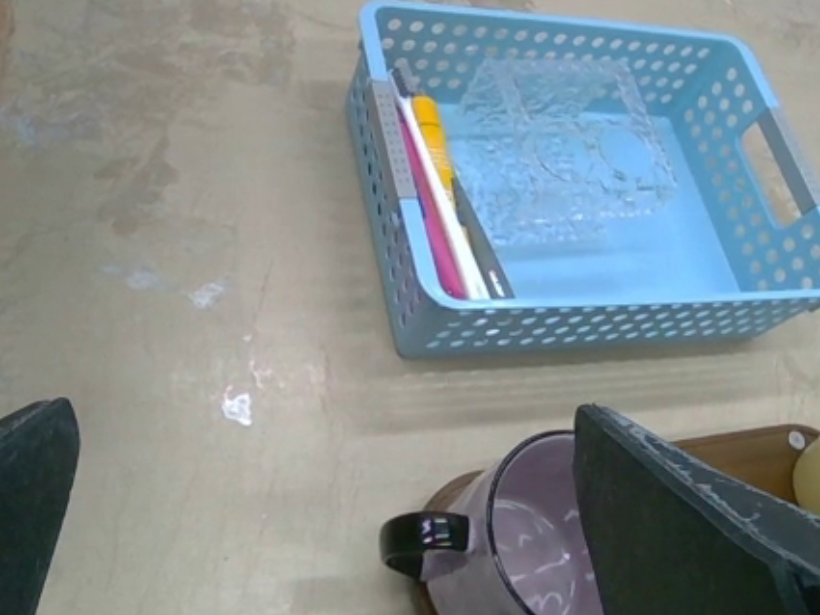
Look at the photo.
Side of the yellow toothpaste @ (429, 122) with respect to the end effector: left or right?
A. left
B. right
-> B. right
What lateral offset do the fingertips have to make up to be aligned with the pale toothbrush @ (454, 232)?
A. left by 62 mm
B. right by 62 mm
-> B. right by 62 mm
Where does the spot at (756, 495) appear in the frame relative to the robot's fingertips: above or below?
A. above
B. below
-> B. below
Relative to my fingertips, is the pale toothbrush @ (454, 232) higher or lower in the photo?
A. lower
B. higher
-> B. higher
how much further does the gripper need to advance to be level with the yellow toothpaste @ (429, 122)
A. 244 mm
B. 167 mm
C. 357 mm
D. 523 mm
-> C. 357 mm
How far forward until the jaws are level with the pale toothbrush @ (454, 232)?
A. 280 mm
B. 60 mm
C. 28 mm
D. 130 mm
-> A. 280 mm
